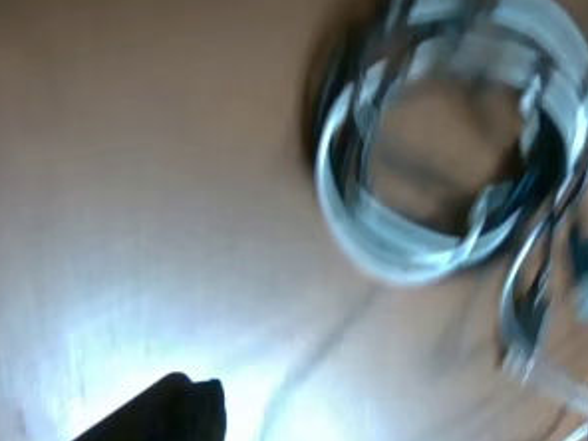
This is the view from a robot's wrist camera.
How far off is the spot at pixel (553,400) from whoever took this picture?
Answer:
approx. 30.2 centimeters
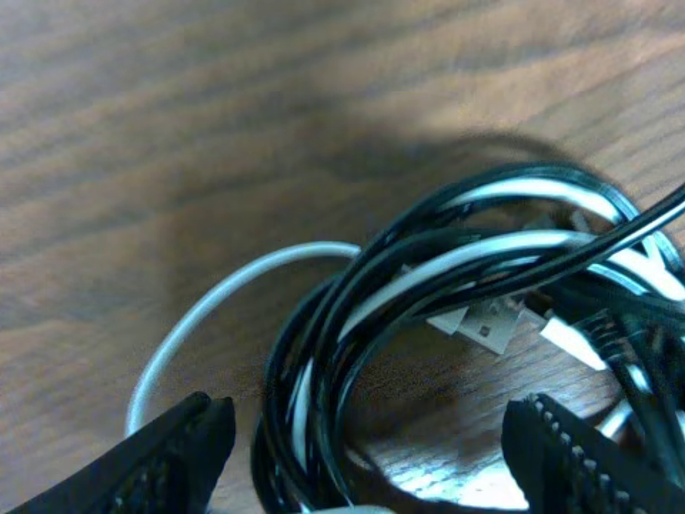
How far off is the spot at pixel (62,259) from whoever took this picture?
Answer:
approx. 12.8 centimeters
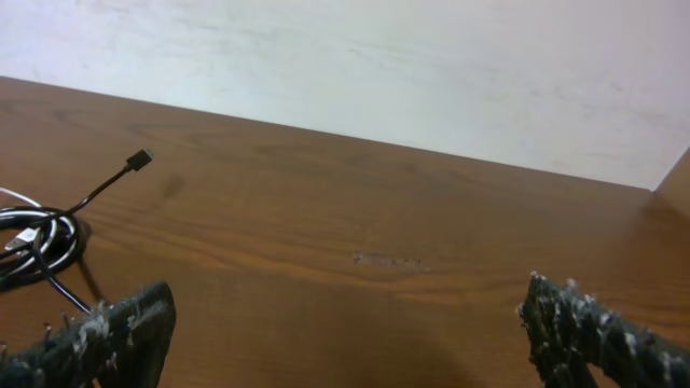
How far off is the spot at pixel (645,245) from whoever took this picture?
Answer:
approx. 45.2 centimeters
